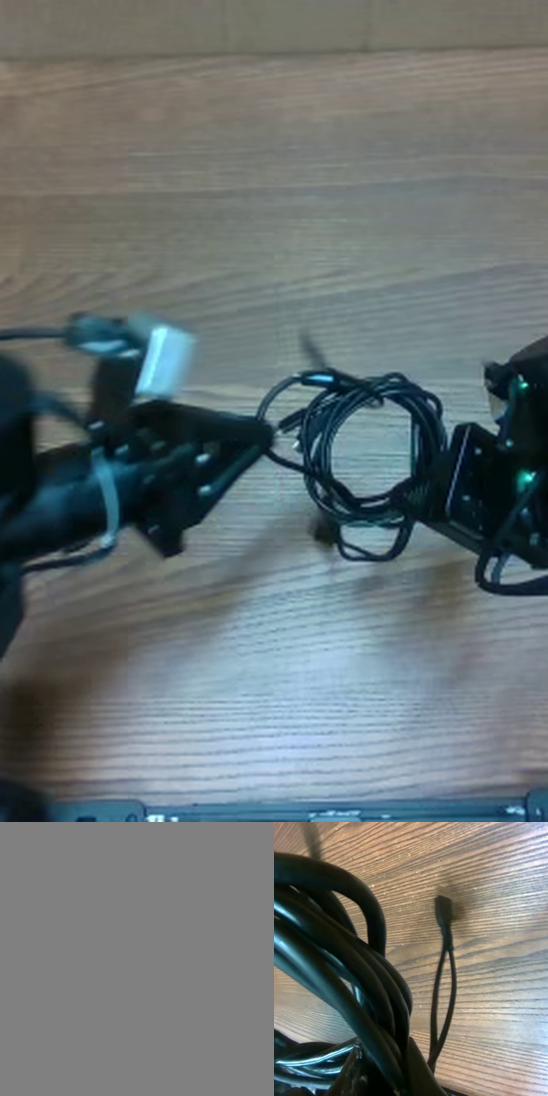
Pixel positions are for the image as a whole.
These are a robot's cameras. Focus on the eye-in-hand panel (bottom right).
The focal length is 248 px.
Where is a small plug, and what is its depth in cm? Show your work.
Location: (443, 907)
Edges: (442, 895), (446, 949)
Size in the image = sqrt((446 - 442)**2 + (949 - 895)**2) = 54 px
Physical size ~ 5.6 cm
Depth = focal length * physical size / size in the image = 248 * 5.6 / 54 = 25.7 cm
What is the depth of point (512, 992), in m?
0.235
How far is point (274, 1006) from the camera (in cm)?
66.3
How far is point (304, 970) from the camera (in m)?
0.064
